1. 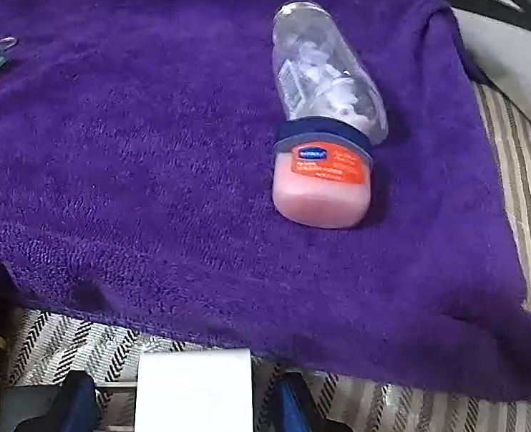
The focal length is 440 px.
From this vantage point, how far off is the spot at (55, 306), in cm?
Roughly 12.4 centimeters.
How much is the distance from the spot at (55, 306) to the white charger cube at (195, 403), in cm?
Around 5.8 centimeters.
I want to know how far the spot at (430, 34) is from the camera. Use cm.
Maybe 19.9 centimeters.
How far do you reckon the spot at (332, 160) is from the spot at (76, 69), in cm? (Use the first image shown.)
My estimate is 14.6 centimeters.
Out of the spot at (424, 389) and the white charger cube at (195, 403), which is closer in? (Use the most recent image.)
The nearer one is the white charger cube at (195, 403).
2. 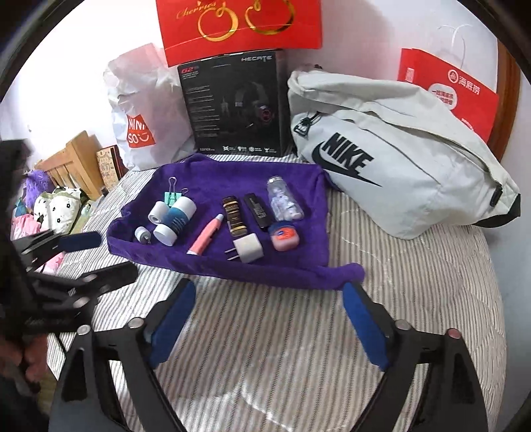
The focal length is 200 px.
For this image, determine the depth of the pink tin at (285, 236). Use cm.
Estimated at 26.0 centimeters.
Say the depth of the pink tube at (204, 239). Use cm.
That's 27.6 centimeters.
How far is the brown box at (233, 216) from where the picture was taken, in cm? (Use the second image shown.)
The depth is 30.2 centimeters.
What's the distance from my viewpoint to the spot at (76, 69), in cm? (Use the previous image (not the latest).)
Somewhere near 20.7 centimeters.
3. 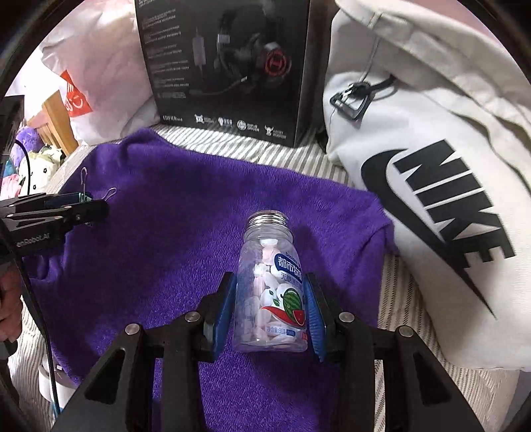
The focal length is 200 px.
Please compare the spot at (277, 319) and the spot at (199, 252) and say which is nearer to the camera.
It's the spot at (277, 319).
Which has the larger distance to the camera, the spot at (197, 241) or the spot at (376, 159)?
The spot at (197, 241) is farther.
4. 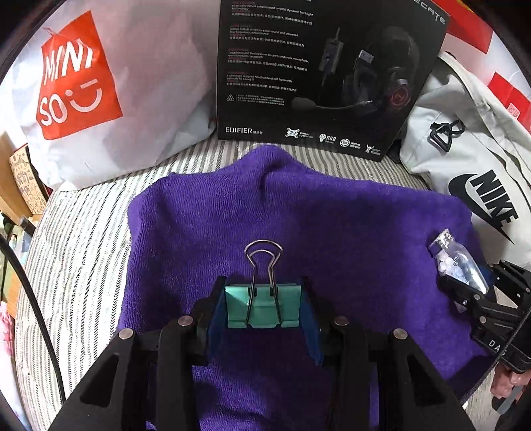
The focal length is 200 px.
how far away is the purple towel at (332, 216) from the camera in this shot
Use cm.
15.1 centimeters.
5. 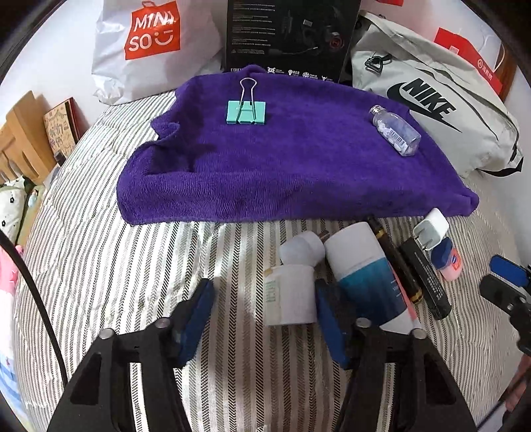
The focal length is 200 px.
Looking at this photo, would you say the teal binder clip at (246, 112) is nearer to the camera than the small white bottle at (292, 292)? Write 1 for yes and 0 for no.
0
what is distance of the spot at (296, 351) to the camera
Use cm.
The camera is 10.6 centimeters from the spot at (296, 351).
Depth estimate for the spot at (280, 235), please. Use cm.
Estimated at 14.3 centimeters.
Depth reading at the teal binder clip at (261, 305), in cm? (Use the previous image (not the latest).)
I'd say 10.6 centimeters.
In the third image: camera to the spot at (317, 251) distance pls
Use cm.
Somewhere near 14.5 centimeters.
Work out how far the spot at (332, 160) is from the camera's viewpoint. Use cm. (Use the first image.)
The depth is 14.8 centimeters.
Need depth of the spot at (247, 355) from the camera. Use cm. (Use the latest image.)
About 10.3 centimeters from the camera.
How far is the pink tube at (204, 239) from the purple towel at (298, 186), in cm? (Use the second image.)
~17.9 centimeters
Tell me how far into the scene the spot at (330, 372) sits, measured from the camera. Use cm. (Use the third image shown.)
Roughly 10.2 centimeters.
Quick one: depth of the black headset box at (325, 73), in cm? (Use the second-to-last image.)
Roughly 13.6 centimeters.
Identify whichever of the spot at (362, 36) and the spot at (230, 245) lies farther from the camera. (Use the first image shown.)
It would be the spot at (362, 36).
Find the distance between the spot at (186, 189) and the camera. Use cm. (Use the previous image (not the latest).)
Around 12.4 centimeters.
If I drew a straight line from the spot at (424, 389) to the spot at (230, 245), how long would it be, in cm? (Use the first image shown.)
approx 7.9 centimeters
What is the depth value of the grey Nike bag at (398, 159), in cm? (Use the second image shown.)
Approximately 21.1 centimeters.
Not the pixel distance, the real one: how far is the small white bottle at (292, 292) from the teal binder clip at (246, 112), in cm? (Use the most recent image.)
It's about 18.6 centimeters.
